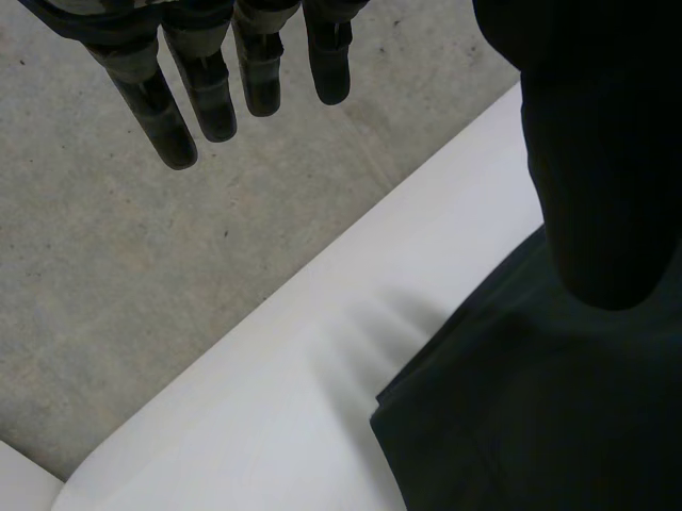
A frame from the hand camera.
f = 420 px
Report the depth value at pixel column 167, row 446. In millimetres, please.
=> 415 mm
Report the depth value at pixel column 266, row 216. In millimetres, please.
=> 542 mm
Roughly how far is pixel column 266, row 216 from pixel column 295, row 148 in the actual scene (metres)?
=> 0.10 m
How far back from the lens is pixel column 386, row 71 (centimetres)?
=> 55 cm
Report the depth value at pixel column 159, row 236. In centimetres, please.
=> 51 cm
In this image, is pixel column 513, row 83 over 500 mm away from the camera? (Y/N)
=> Y
